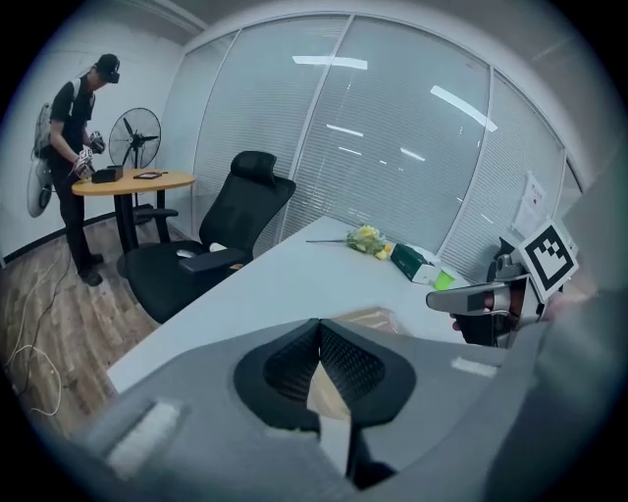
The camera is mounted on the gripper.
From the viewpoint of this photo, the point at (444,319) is 301 mm away.
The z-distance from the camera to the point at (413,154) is 674 mm.
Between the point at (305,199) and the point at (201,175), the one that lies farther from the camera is the point at (201,175).
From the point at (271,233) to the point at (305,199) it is 365 mm.
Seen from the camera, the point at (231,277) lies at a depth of 236 mm.
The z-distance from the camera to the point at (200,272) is 339 mm.
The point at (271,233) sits 1073 mm from the camera.
